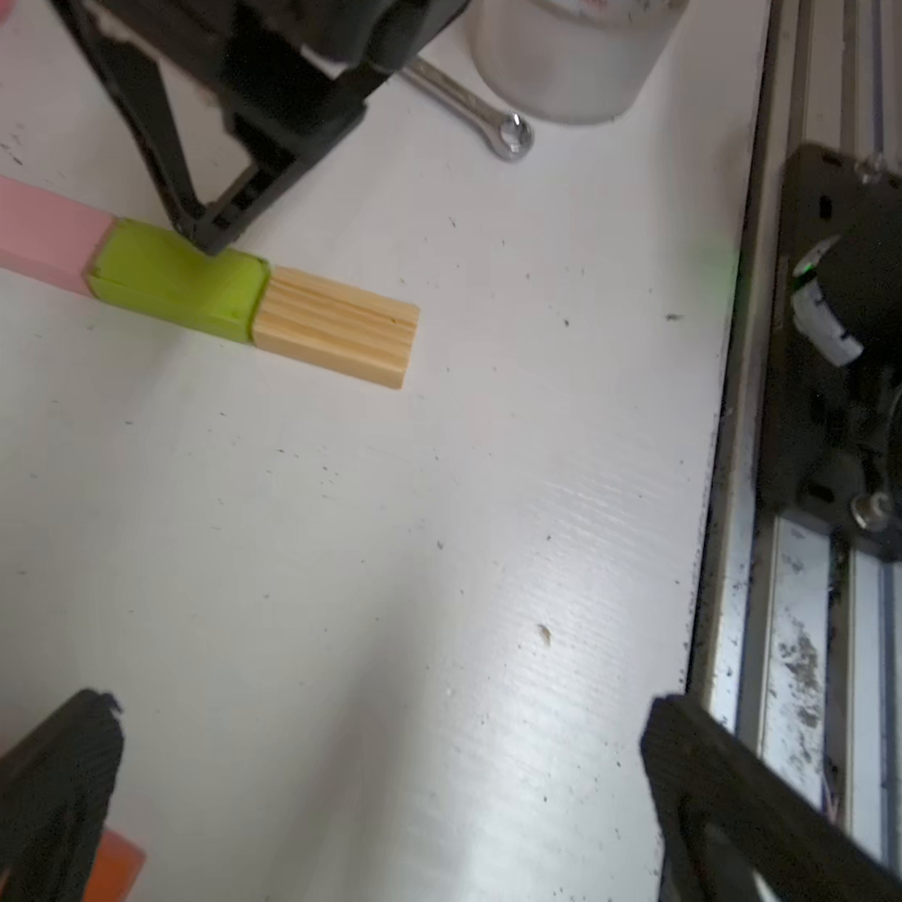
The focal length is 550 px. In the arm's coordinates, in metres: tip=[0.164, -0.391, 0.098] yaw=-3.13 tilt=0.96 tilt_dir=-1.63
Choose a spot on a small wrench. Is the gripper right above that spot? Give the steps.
Small wrench: at (503, 125)
Going straight down, the gripper lands at: (355, 716)
Error right in the image ~ 0.065 m
Error up in the image ~ 0.238 m
Image right, in the arm's axes = (cos(yaw), sin(yaw)) = (cos(-3.13), sin(-3.13)) = (-1.000, -0.012)
Image up, in the arm's axes = (-sin(yaw), cos(yaw)) = (0.012, -1.000)
Move = error right * image right + error up * image up = 0.065 * (-1.000, -0.012) + 0.238 * (0.012, -1.000) = (-0.062, -0.239) m
Goal = tip + move = (0.164, -0.391) + (-0.062, -0.239) = (0.102, -0.630) m
Distance to move = sqrt((-0.062)**2 + (-0.239)**2) = 0.247 m
Lined up (within 0.02 m)? 0.247 >= 0.02, so no
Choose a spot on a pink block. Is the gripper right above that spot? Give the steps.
Pink block: at (3, 221)
Going straight down, the gripper lands at: (355, 716)
Error right in the image ~ -0.138 m
Error up in the image ~ 0.155 m
Image right, in the arm's axes = (cos(yaw), sin(yaw)) = (cos(-3.13), sin(-3.13)) = (-1.000, -0.012)
Image up, in the arm's axes = (-sin(yaw), cos(yaw)) = (0.012, -1.000)
Move = error right * image right + error up * image up = -0.138 * (-1.000, -0.012) + 0.155 * (0.012, -1.000) = (0.140, -0.153) m
Goal = tip + move = (0.164, -0.391) + (0.140, -0.153) = (0.304, -0.544) m
Distance to move = sqrt(0.140**2 + (-0.153)**2) = 0.207 m
Lined up (within 0.02 m)? 0.207 >= 0.02, so no
